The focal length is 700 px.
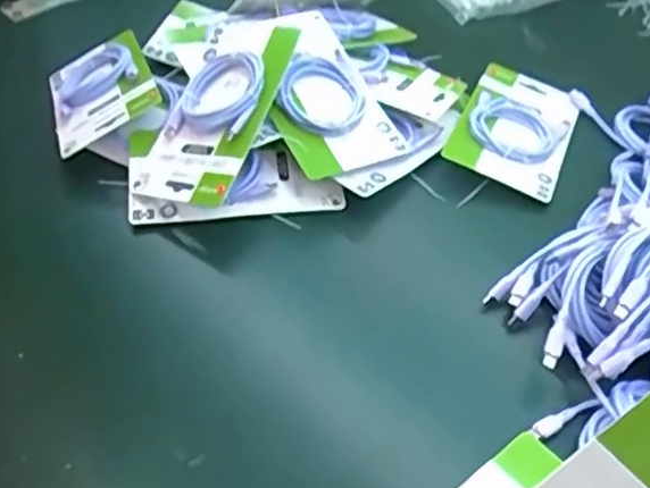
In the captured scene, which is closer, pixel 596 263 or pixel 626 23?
pixel 596 263

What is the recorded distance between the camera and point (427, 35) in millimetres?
768

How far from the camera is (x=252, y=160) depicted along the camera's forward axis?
1.878 ft

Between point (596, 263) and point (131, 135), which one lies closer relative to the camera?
point (596, 263)

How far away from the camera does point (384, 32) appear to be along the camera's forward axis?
68.5cm

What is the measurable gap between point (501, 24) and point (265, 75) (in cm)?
35.4

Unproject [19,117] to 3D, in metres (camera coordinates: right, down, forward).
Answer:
(-0.462, -0.192, 1.056)

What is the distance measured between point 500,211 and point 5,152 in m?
0.864

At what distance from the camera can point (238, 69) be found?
58.8 centimetres

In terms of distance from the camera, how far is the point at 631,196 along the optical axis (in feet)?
1.737

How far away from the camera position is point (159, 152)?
588 mm

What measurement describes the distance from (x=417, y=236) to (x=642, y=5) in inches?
17.12

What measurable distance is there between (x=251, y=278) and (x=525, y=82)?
0.340 meters

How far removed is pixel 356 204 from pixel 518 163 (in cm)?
14.7

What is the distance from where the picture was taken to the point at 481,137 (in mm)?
616

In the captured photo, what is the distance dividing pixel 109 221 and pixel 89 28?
0.420 meters

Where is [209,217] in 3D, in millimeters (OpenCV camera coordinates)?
(-95, -22, 577)

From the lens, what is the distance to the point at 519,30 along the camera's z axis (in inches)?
31.33

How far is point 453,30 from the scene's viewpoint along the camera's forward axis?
2.537 feet

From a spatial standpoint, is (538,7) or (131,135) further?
(538,7)

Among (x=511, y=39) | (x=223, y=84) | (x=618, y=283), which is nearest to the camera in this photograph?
(x=618, y=283)

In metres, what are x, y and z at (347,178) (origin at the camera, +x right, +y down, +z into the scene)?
(0.018, -0.053, 0.572)

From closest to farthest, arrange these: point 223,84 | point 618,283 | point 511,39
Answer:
point 618,283 < point 223,84 < point 511,39
